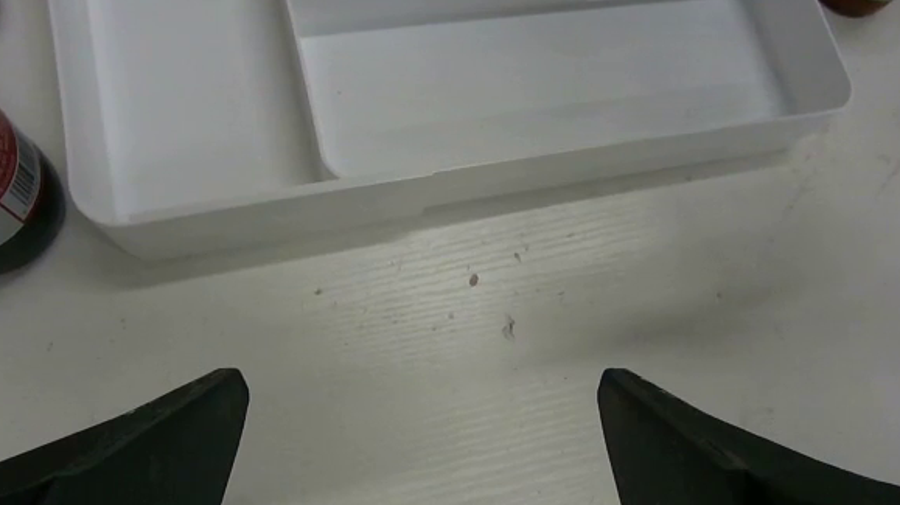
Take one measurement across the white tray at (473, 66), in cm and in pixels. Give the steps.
Real span ~ 35.9 cm
Edge pixels: (62, 96), (847, 96)
Span in pixels = 847 - 62 = 785 px
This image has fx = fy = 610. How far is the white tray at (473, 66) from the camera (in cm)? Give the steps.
Depth = focal length * real span / span in pixels = 610 * 35.9 / 785 = 27.9 cm
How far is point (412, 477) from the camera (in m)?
0.258
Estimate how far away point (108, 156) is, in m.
0.264
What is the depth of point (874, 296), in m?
0.315
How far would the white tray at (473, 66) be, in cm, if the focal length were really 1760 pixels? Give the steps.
Depth = focal length * real span / span in pixels = 1760 * 35.9 / 785 = 80.5 cm
